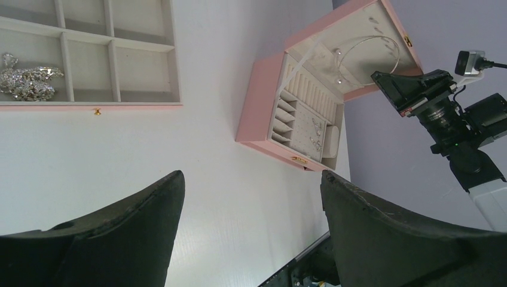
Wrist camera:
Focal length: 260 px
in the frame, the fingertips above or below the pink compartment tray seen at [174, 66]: below
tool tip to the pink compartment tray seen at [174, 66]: 29 centimetres
